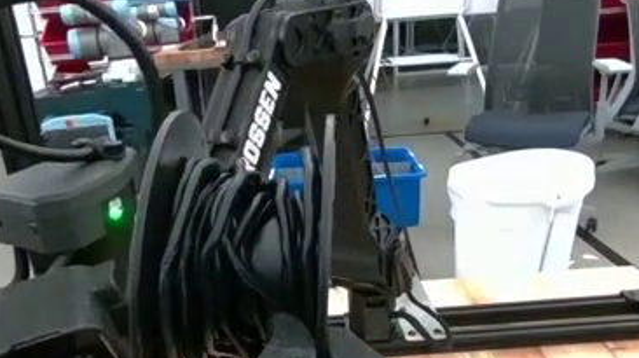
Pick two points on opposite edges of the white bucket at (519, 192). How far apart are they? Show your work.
Physical size ≈ 37.4 cm
Opposite edges: (453, 218), (580, 207)
Size in the image = √((580 - 453)² + (218 - 207)²) = 127 px
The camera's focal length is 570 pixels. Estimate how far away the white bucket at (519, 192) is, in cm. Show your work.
Distance from the camera = focal length · physical size / size in the image = 570 · 37.4 / 127 = 167.9 cm
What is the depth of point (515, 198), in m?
1.622
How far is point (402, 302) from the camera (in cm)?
68.0
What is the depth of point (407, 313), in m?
0.668
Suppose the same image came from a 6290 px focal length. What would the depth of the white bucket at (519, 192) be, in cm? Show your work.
Distance from the camera = focal length · physical size / size in the image = 6290 · 37.4 / 127 = 1852.3 cm
